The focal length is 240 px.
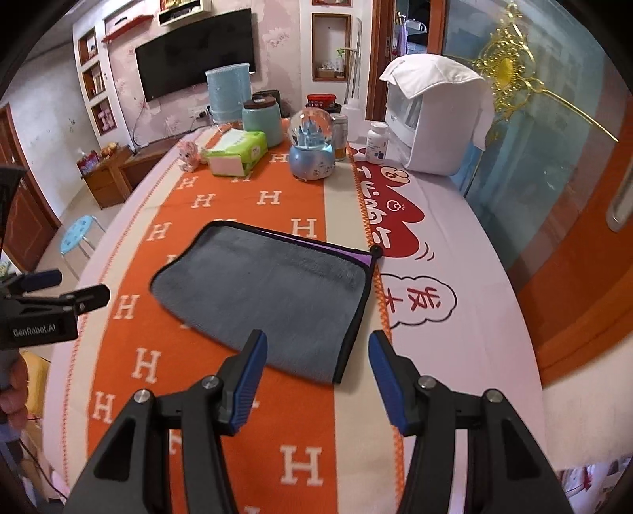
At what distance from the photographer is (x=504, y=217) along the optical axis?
1.400ft

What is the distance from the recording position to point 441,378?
255mm

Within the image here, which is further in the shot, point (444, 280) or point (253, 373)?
point (444, 280)

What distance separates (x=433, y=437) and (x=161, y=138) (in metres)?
2.784

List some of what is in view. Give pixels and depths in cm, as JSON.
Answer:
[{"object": "white tablecloth", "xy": [455, 356], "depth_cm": 27.2}]

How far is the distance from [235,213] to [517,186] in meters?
0.613

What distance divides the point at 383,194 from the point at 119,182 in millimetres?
2489

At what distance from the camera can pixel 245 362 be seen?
0.091 metres

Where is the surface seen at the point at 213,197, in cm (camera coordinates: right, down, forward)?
(-22.7, -16.3, 47.7)

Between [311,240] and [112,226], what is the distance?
519 millimetres

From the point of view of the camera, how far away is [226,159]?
0.485 m

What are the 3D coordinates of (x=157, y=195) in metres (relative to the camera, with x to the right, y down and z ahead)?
(-0.410, -0.195, 0.501)

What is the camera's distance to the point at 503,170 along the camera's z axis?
430 millimetres

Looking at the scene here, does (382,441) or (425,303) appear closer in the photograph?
(382,441)

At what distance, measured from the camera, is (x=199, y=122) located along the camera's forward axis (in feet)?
5.770

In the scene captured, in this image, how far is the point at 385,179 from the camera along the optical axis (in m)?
0.511

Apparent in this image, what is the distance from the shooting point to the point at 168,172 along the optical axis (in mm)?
571

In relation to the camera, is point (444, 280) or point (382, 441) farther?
point (444, 280)
